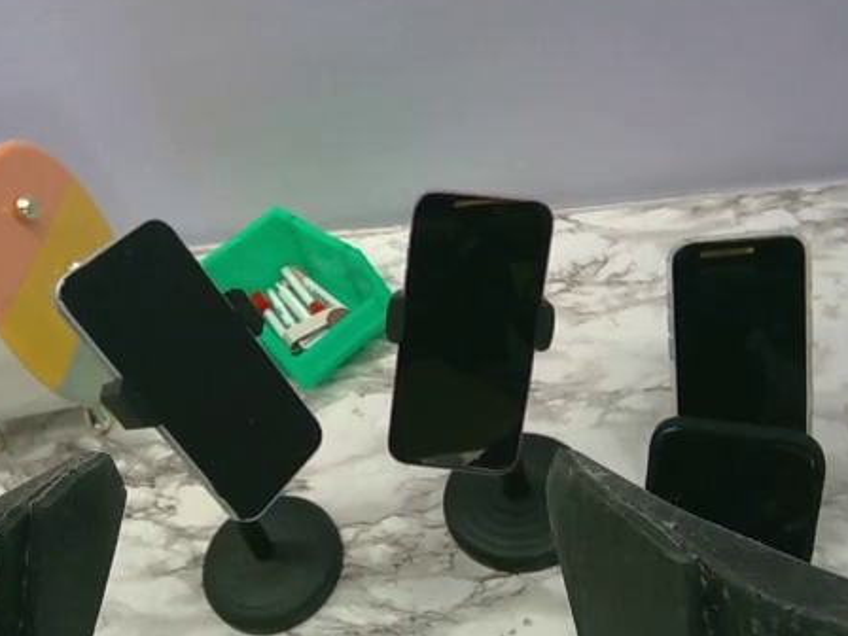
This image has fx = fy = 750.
Q1. Hit the black phone at 741,292 sideways toward the farthest side edge of the frame. Which way is that, right or left?
A1. left

Q2. Which side of the image, right or left, is farther from the black phone at 741,292?
A2. left

